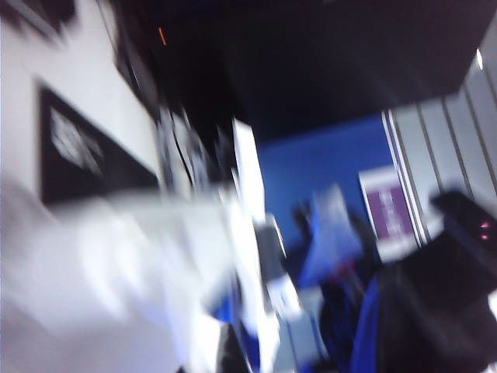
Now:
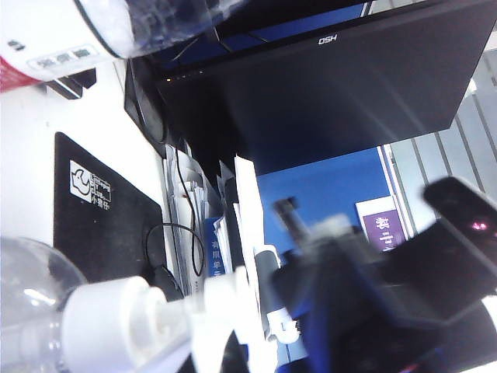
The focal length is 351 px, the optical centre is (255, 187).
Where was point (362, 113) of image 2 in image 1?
[365, 77]
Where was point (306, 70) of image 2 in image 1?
[306, 28]
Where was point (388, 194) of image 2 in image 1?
[391, 164]
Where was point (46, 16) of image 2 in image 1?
out of view
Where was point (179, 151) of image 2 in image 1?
[176, 118]
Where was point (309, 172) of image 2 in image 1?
[310, 142]
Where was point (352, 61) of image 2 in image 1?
[355, 19]
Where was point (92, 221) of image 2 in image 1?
[80, 180]
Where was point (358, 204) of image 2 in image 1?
[360, 173]
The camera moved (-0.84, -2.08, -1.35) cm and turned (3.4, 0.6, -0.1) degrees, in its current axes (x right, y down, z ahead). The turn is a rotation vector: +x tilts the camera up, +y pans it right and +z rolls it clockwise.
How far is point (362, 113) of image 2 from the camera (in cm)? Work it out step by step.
Same point in image 1: (365, 77)
Lens distortion: small
Corrected for the turn = (365, 77) rotated by (-3.4, -0.6, 0.1) degrees = (359, 100)
Disparity in y = 100 - 113 = -13 px
Pixels from centre = 100 - 187 = -87 px
Depth = (focal length · move down - pixels from centre · move ahead) / disparity = (351 · (-2.08) - (-87) · (-1.35)) / (-13) = (-730.08 - 117.45) / (-13) = -847.53 / (-13) = 65.2 cm
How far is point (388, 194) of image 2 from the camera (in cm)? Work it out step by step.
Same point in image 1: (391, 164)
Lens distortion: small
Corrected for the turn = (391, 164) rotated by (-3.4, -0.6, 0.1) degrees = (387, 185)
Disparity in y = 185 - 194 = -9 px, too small to triangulate
Depth ≈ 79.5 cm
